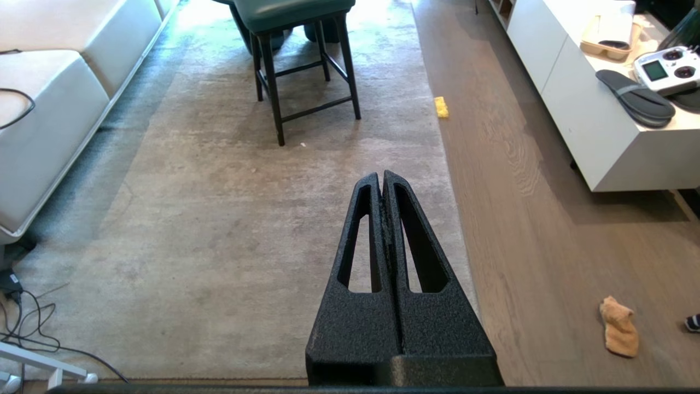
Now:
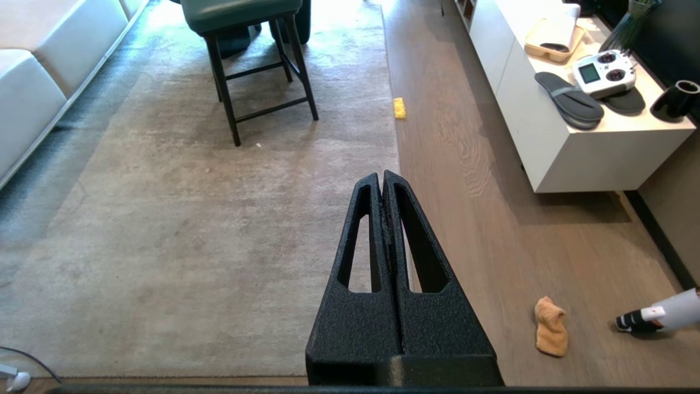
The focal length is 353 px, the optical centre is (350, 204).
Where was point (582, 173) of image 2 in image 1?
[644, 171]
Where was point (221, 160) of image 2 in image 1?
[267, 160]
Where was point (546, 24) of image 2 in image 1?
[601, 21]
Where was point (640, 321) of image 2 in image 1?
out of view
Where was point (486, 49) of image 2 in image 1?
[528, 47]
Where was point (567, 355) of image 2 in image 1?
[638, 356]
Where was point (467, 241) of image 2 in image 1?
[523, 240]
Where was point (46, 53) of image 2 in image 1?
[92, 54]
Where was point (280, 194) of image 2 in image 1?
[330, 194]
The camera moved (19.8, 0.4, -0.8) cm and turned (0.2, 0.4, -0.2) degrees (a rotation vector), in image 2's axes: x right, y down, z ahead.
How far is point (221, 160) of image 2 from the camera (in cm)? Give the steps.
In image 1: (267, 160)
Lens distortion: small
With the camera's turn undone = (267, 160) rotated by (-0.2, -0.4, 0.2) degrees = (265, 161)
Parallax in x = 265 − 221 = 44 px
Pixels from centre = 265 − 350 = -85 px
Depth = (focal length × move right − pixels from centre × move ahead) / parallax = (353 × 19.8 − (-85) × (-0.8)) / 44 = (6989.4 − 68) / 44 = 6921.4 / 44 = 157.3 cm
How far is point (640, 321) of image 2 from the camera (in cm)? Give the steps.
In image 1: out of view, so can't triangulate
Depth by eye ≈ 102.8 cm
